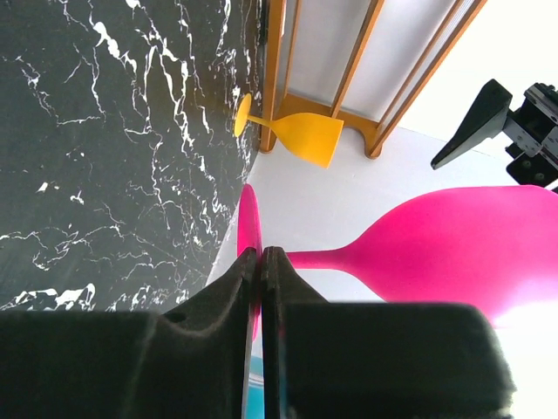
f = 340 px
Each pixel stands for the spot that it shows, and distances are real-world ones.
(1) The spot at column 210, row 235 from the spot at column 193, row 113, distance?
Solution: roughly 31.9cm
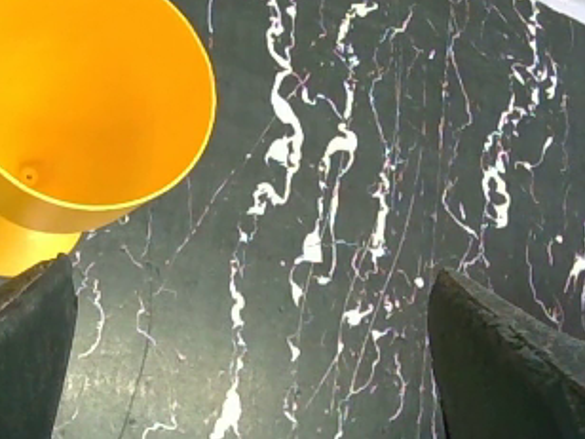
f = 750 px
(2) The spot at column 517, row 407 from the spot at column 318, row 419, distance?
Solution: roughly 34.0cm
